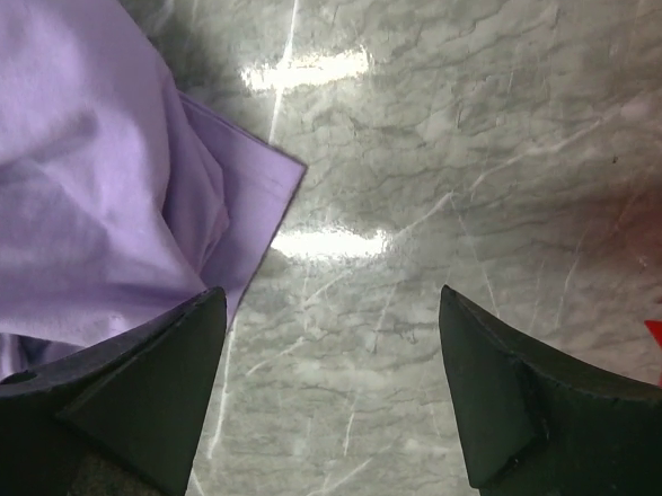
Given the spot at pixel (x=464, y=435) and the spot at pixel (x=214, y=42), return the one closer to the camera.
spot at pixel (x=464, y=435)
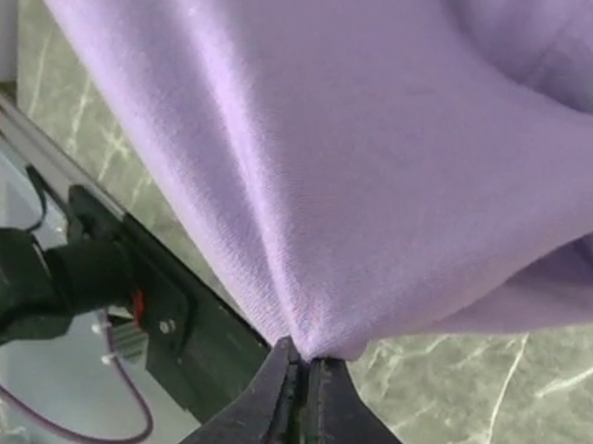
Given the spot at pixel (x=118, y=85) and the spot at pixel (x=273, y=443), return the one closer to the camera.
spot at pixel (x=273, y=443)
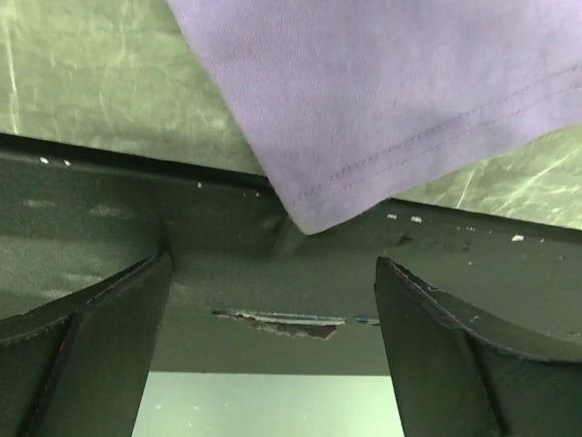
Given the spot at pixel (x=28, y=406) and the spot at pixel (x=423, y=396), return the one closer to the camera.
spot at pixel (x=28, y=406)
